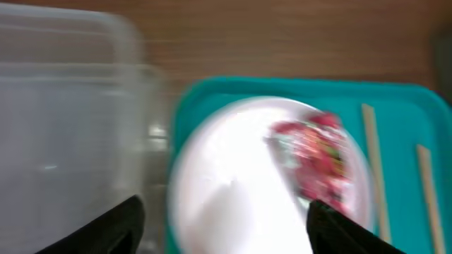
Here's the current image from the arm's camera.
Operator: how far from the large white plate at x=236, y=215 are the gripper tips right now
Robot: 14 centimeters
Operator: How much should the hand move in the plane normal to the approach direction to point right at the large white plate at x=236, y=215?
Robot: right by 1 centimeter, down by 10 centimeters
